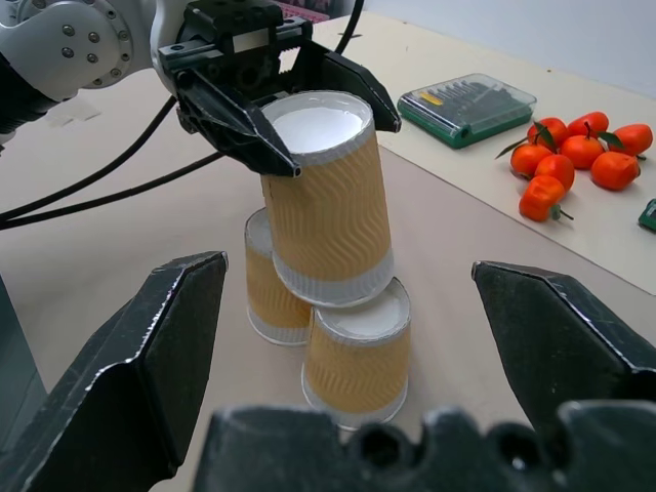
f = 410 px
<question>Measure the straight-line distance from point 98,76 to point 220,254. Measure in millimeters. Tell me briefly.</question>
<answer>The estimated distance from point 220,254 to point 98,76 is 201 millimeters.</answer>
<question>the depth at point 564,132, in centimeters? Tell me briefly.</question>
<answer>Relative to the camera, point 564,132 sits at a depth of 45.7 centimeters.</answer>
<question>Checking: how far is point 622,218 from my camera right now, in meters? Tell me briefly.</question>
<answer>The estimated depth of point 622,218 from the camera is 0.395 meters.</answer>
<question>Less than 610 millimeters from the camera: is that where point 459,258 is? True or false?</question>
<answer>True.</answer>
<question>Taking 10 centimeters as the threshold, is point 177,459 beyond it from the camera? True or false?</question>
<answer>False.</answer>
